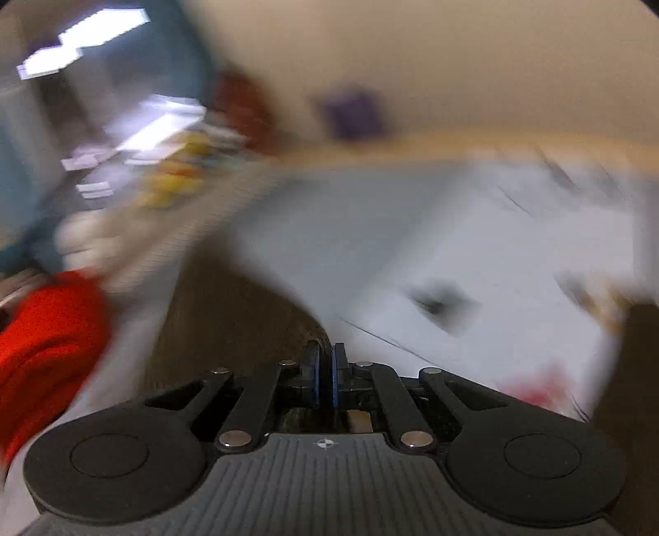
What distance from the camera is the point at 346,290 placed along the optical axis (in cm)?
45.0

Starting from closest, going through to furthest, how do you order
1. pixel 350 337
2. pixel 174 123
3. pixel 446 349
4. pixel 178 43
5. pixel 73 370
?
pixel 446 349, pixel 350 337, pixel 73 370, pixel 178 43, pixel 174 123

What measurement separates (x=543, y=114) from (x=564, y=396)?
86.7cm

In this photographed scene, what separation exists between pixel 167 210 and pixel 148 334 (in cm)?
65.3

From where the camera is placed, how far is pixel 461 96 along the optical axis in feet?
2.695

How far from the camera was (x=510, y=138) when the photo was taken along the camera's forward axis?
0.791 meters

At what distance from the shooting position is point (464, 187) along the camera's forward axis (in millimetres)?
530

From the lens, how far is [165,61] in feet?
4.357

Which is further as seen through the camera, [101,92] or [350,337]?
[101,92]

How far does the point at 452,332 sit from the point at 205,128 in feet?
5.304

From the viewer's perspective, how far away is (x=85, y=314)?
63.7cm

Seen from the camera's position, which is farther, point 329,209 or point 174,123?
point 174,123

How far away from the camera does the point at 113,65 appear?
1.400 m

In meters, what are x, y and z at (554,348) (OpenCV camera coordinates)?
(0.217, 0.066, 0.226)

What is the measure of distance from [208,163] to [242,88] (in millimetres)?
379

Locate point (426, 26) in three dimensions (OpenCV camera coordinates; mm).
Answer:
(331, -821, 709)

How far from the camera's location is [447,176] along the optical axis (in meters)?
0.593

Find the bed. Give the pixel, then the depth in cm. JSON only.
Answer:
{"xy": [474, 268], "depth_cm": 36.3}
